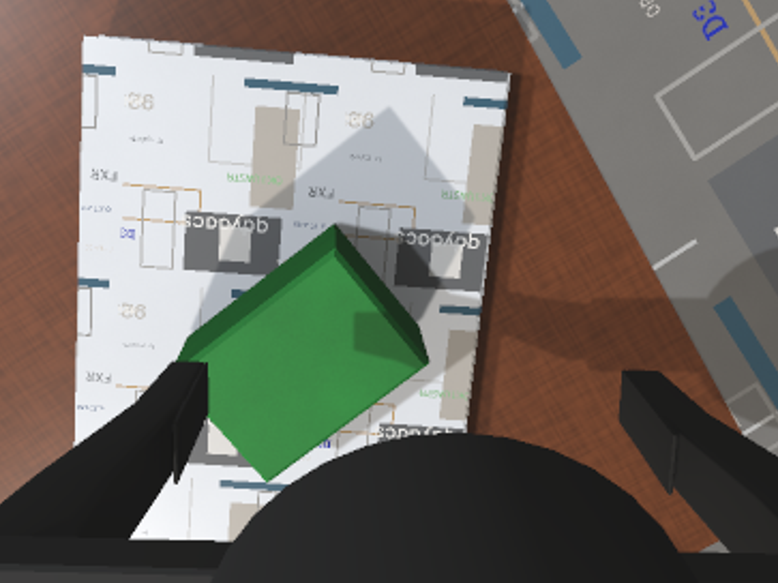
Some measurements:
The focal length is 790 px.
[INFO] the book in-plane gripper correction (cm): left: 4.3 and up: 2.5
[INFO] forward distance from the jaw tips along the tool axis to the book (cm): 8.2
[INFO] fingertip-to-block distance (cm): 6.1
